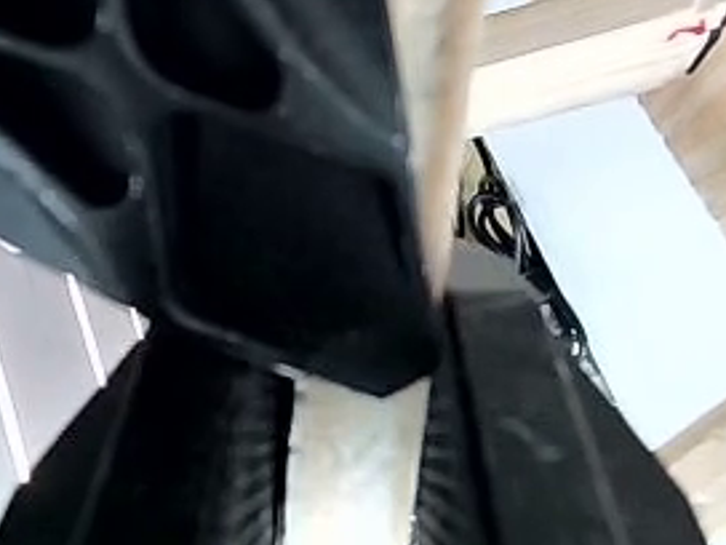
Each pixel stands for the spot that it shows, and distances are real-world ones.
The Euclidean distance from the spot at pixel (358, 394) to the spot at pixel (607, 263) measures 35.7cm.
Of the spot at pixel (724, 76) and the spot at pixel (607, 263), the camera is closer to the spot at pixel (724, 76).
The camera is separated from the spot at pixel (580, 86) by 21.0cm.
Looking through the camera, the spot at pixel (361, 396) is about 7.4cm away.
